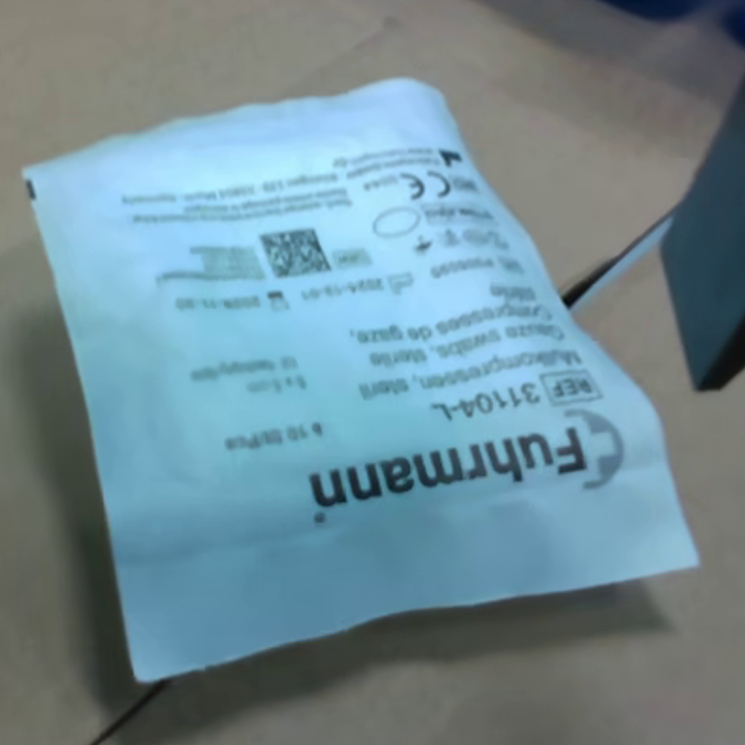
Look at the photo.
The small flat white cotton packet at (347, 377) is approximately 0.07 m in width.
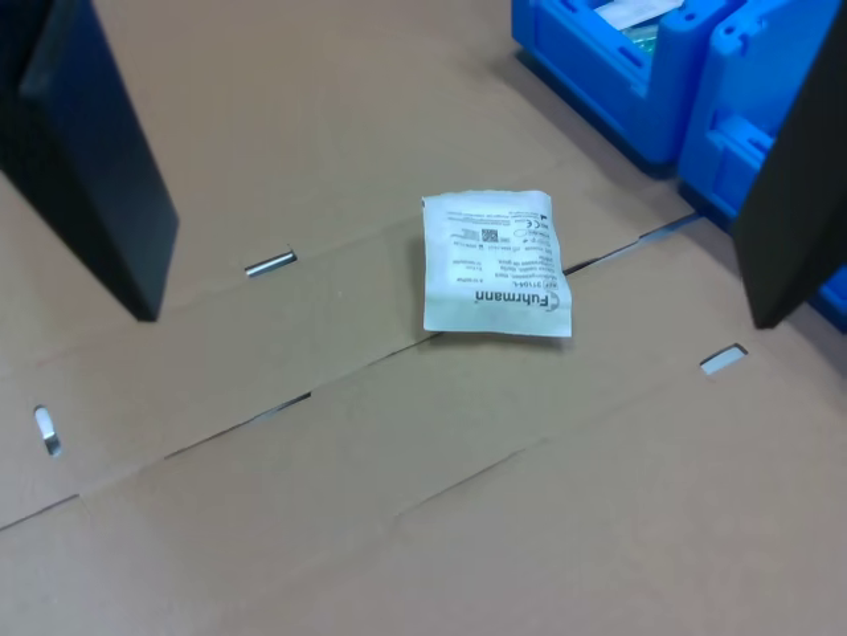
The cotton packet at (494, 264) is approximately 0.07 m in width.
